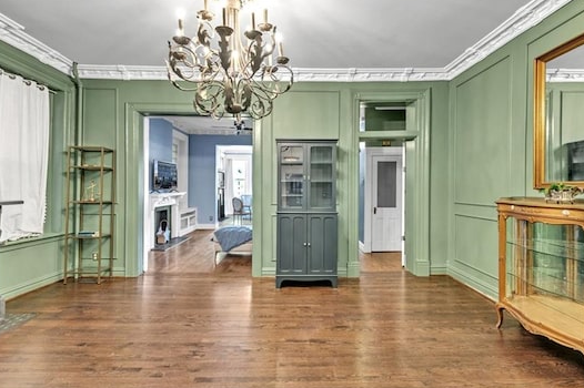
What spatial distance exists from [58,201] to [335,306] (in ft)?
12.9

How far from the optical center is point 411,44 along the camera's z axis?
393cm

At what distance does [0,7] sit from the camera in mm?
3184

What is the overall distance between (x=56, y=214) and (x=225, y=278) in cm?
245

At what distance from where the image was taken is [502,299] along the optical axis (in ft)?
9.97

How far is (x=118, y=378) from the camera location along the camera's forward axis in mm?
2283

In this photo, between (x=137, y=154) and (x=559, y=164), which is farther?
(x=137, y=154)

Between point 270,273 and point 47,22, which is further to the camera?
point 270,273

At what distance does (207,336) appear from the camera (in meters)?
2.93

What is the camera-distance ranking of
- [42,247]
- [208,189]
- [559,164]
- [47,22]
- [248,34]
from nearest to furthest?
[248,34] → [559,164] → [47,22] → [42,247] → [208,189]

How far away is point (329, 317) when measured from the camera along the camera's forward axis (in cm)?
335

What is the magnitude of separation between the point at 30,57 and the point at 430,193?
540cm

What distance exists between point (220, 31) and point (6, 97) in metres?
3.16

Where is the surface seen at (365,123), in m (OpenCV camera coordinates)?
(1.27, -1.21, 5.89)

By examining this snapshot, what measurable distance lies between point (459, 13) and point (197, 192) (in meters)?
8.14

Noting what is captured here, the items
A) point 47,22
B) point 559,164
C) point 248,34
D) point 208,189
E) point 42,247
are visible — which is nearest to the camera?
point 248,34

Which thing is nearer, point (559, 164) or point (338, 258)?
point (559, 164)

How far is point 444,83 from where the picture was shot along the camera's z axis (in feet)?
16.0

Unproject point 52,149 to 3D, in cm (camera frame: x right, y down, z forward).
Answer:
(-320, -60, 459)

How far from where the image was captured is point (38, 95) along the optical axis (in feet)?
13.8

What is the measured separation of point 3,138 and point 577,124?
5.54 metres

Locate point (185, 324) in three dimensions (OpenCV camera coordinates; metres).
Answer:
(-0.98, 1.21, 3.18)

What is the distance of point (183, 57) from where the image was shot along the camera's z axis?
91.7 inches
